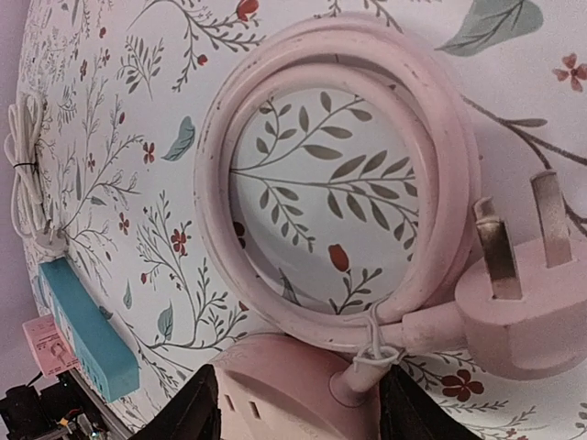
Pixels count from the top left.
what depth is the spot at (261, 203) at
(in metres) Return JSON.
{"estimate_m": 0.115}
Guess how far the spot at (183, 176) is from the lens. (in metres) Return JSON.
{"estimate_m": 0.136}
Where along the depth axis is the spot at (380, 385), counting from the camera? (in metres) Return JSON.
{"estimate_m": 0.092}
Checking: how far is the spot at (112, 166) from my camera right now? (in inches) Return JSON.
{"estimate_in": 6.8}
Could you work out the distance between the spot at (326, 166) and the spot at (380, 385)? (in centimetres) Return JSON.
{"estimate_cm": 7.5}
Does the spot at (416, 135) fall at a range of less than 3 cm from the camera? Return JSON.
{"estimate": false}
